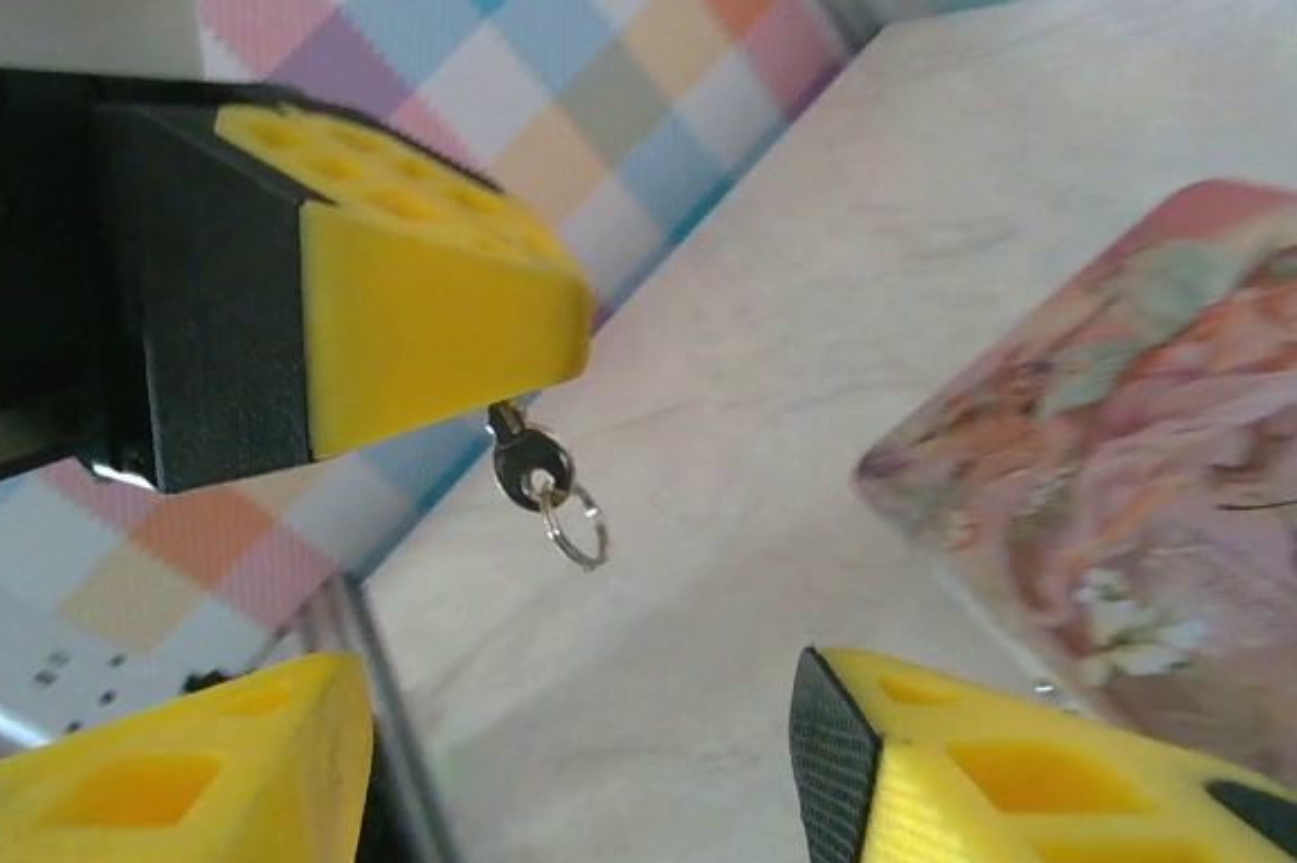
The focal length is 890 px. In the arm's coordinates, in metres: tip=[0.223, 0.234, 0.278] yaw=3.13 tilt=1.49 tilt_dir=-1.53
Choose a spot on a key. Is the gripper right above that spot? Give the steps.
Key: at (531, 475)
Going straight down, the gripper lands: below the picture
Offset right in the picture ≈ -0.013 m
Offset up in the picture ≈ 0.050 m
Picture right, in the arm's axes = (cos(yaw), sin(yaw)) = (cos(3.13), sin(3.13)) = (-1.000, 0.012)
Picture up, in the arm's axes = (-sin(yaw), cos(yaw)) = (-0.012, -1.000)
Move = offset right × picture right + offset up × picture up = -0.013 × (-1.000, 0.012) + 0.050 × (-0.012, -1.000) = (0.012, -0.050) m
New position = tip + move = (0.223, 0.234) + (0.012, -0.050) = (0.235, 0.184) m
Distance to move = √(0.012² + (-0.050)²) = 0.051 m
Lined up (within 0.02 m)? 0.051 ≥ 0.02, so no
